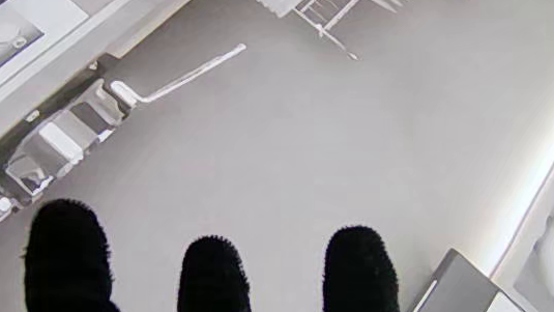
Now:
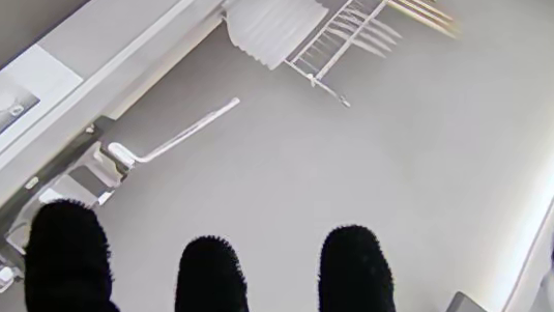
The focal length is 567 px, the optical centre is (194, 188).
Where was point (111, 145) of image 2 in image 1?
[114, 83]
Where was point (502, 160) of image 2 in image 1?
[506, 123]
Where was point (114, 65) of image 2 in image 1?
[121, 3]
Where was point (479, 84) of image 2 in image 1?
[489, 46]
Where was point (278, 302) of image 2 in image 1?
[273, 248]
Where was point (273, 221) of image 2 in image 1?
[274, 169]
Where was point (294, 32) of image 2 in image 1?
out of view
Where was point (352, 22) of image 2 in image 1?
out of view
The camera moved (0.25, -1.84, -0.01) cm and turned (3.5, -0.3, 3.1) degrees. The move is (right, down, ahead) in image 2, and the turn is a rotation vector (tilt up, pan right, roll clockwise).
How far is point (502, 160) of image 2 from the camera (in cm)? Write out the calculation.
Match in image 1: (506, 123)
Lens distortion: small
Corrected for the turn = (506, 123) rotated by (-3.5, 0.3, -3.1) degrees = (505, 141)
Disparity in y = 141 − 160 = -19 px
Pixels from centre = 141 − 188 = -47 px
Depth = (focal length × move down − pixels from centre × move ahead) / disparity = (567 × (-1.84) − (-47) × (-0.01)) / (-19) = (-1043.28 − 0.47) / (-19) = -1043.75 / (-19) = 54.9 cm
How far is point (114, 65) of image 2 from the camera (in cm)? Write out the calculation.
Match in image 1: (121, 3)
Lens distortion: small
Corrected for the turn = (121, 3) rotated by (-3.5, 0.3, -3.1) degrees = (116, 45)
Disparity in y = 45 − 65 = -20 px
Pixels from centre = 45 − 188 = -143 px
Depth = (focal length × move down − pixels from centre × move ahead) / disparity = (567 × (-1.84) − (-143) × (-0.01)) / (-20) = (-1043.28 − 1.43) / (-20) = -1044.71 / (-20) = 52.2 cm
